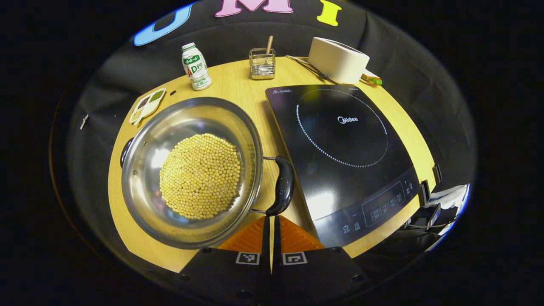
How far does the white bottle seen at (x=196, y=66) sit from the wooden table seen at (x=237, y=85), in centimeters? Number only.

14.8

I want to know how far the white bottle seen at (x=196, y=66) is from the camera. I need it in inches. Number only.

10.1

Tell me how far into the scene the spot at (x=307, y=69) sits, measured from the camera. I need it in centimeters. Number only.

39.9

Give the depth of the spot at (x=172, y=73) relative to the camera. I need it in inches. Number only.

15.7

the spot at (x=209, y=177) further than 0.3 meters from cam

No.

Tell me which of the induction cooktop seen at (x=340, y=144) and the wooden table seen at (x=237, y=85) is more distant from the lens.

wooden table

